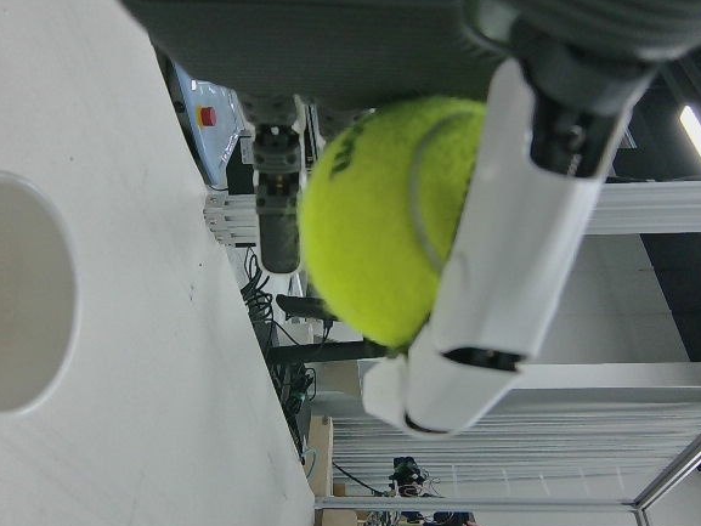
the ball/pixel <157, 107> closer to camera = the ball
